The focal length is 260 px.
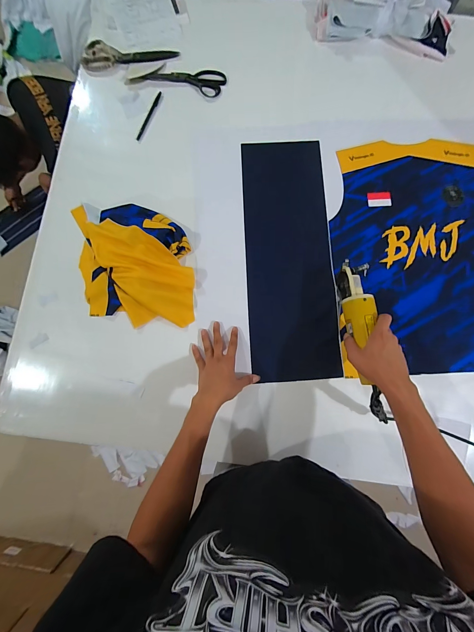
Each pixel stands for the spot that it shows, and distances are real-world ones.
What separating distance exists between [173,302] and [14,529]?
146.7 cm

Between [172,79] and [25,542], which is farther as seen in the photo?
[25,542]

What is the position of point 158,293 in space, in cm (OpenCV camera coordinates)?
(-17.3, -4.9, 57.6)

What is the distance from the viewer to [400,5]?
2.077 feet

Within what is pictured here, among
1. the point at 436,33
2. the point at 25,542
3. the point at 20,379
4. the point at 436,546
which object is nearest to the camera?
the point at 436,546

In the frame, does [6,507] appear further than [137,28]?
Yes

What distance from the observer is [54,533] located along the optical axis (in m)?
1.184

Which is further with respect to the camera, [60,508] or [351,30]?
[60,508]

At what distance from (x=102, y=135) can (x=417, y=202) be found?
0.793 meters

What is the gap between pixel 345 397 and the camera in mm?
564

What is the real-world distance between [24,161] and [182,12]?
82.6 centimetres

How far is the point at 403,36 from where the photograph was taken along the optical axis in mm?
670

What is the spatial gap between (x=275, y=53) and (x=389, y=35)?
29.4 centimetres

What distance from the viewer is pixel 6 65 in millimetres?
1638

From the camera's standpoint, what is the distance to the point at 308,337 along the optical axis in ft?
1.951

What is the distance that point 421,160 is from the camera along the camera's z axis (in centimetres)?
65.1

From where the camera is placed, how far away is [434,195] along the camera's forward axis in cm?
63.0

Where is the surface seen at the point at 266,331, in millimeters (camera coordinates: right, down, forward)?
(66, 35, 592)

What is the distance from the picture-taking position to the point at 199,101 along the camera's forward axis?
67.0 centimetres

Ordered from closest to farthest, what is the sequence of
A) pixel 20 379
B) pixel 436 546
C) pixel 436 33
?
pixel 436 546
pixel 20 379
pixel 436 33

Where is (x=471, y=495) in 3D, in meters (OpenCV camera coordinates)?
(0.307, 0.235, 0.342)

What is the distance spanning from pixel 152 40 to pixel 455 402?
116.2cm

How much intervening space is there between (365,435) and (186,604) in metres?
0.465
